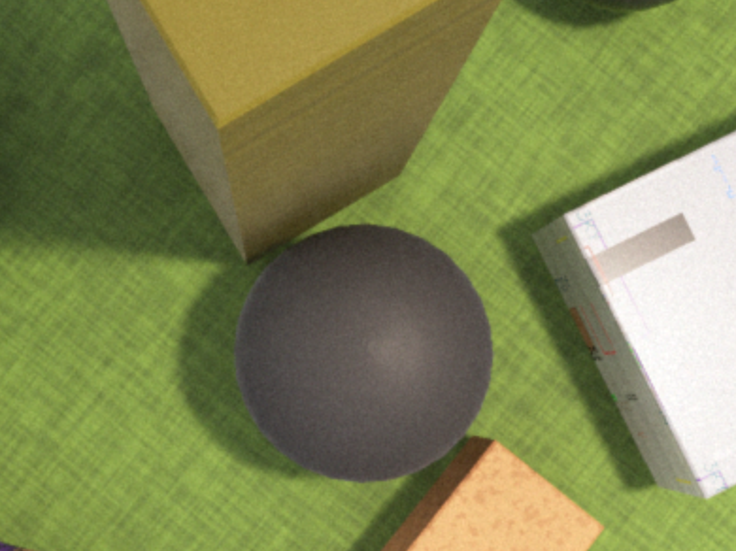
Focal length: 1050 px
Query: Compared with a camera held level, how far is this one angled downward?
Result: Roughly 82 degrees
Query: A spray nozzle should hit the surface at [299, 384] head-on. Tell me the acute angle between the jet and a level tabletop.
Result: Roughly 54 degrees
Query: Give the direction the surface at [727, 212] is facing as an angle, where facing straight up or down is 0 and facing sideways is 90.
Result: Roughly 0 degrees
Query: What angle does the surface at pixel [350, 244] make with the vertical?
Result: Roughly 37 degrees
